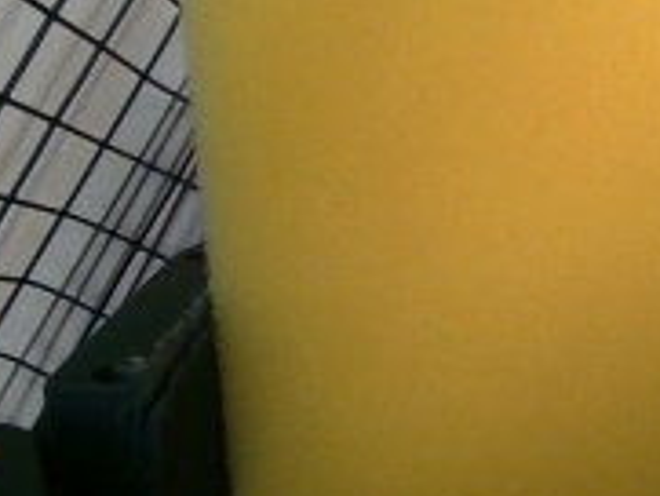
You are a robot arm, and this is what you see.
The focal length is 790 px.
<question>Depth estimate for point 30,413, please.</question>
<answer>145 mm</answer>
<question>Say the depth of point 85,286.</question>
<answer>145 mm</answer>
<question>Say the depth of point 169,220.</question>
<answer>143 mm</answer>
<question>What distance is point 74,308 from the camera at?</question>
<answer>145 mm</answer>
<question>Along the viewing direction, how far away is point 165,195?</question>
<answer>143 mm</answer>
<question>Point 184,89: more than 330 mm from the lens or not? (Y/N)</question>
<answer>N</answer>
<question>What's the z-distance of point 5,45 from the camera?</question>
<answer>151 mm</answer>
